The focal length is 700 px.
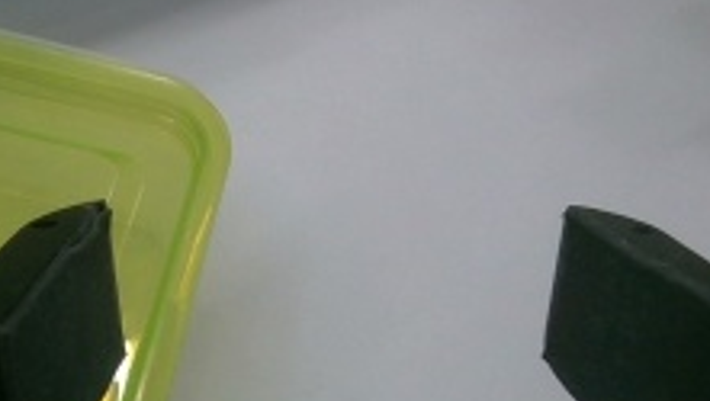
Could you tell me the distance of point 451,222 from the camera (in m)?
0.241

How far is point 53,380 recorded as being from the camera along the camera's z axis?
0.079 m

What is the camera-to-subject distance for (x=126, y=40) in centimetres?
25.2

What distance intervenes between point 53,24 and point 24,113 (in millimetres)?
92

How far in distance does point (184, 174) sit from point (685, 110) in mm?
228

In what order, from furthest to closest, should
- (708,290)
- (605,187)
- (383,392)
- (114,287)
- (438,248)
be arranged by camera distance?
(605,187) → (438,248) → (383,392) → (114,287) → (708,290)

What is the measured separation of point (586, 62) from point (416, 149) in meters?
0.100

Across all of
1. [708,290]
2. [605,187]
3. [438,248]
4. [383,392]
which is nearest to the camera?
[708,290]

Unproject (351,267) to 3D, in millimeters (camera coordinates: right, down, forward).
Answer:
(-1, 21, 220)

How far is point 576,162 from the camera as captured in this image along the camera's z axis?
27.4cm

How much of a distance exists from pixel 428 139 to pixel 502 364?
0.288 ft

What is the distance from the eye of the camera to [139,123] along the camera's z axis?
174 mm

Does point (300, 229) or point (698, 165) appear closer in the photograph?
point (300, 229)

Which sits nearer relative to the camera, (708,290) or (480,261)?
(708,290)

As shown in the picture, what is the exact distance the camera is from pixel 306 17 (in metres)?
0.283

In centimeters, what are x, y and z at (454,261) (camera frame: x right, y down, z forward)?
(3.2, 2.0, 23.2)

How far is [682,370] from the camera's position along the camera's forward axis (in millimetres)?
81

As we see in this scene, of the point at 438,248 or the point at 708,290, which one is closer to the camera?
the point at 708,290

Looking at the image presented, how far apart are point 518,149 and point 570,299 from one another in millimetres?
173

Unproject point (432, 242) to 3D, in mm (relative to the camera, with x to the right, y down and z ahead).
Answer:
(25, 14, 234)

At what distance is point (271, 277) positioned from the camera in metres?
0.210

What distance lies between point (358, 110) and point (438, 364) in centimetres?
10.0

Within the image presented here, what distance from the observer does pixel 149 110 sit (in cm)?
17.6
